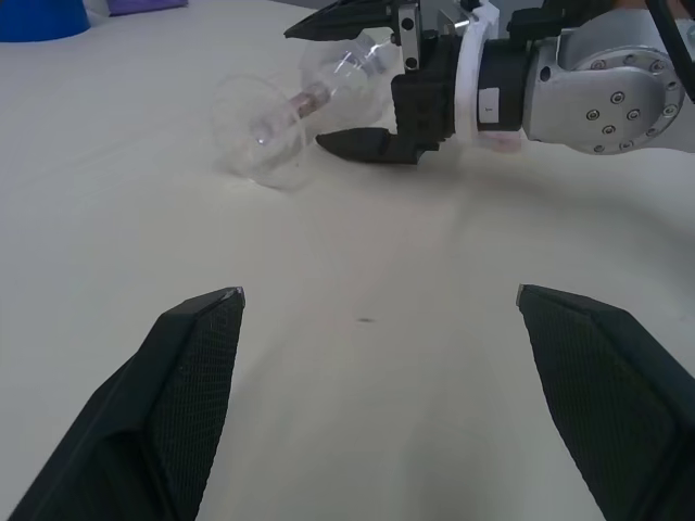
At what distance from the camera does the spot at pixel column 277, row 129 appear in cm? about 27.0 centimetres
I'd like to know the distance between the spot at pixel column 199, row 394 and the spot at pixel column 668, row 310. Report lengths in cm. about 22.1 centimetres
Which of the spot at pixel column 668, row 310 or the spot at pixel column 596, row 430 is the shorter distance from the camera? the spot at pixel column 596, row 430
